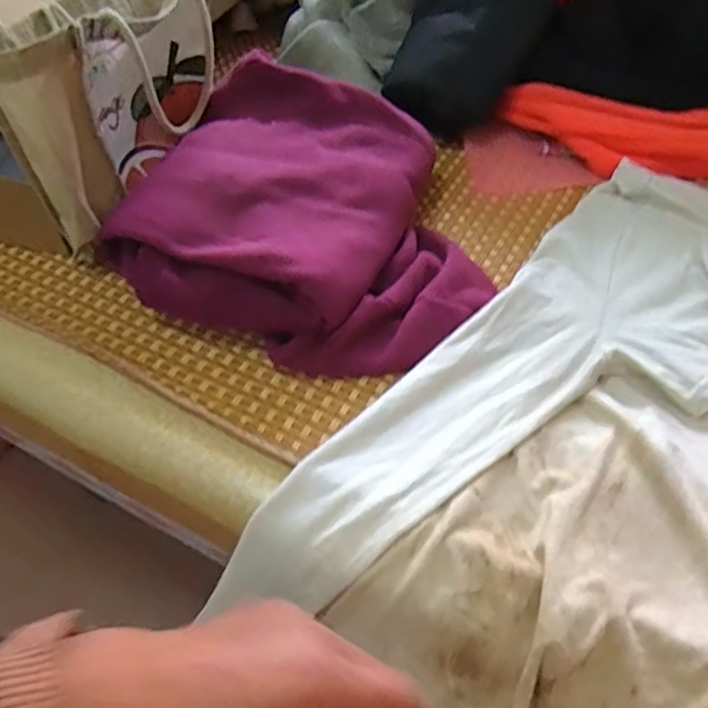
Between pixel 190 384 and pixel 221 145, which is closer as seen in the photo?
pixel 190 384

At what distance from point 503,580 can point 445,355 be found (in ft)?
0.588

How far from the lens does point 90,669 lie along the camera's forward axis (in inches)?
11.55

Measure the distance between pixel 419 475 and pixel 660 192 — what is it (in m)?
0.393

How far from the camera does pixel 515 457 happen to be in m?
0.453

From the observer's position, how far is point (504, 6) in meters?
0.675

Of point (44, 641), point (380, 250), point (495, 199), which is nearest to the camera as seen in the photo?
point (44, 641)

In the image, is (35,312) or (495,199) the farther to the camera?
(495,199)

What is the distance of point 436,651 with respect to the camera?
0.400m

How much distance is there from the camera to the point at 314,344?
50.9cm

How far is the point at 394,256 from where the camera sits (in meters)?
0.561

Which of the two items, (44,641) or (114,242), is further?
(114,242)

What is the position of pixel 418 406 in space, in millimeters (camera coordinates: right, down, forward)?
(48, 39, 478)

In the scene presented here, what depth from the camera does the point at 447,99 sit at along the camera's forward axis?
2.341 feet

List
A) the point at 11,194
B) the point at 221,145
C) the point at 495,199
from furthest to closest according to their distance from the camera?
1. the point at 11,194
2. the point at 495,199
3. the point at 221,145

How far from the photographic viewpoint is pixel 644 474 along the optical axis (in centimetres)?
44.6

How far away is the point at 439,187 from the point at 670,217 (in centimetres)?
22.8

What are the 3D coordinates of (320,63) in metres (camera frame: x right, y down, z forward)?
(-0.040, -0.346, 0.758)

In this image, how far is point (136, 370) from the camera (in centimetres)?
51.5

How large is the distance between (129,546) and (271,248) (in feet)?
3.039

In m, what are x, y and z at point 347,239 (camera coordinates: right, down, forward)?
(-0.006, -0.093, 0.518)

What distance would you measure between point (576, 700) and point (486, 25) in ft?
2.087

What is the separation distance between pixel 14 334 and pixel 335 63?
18.48 inches
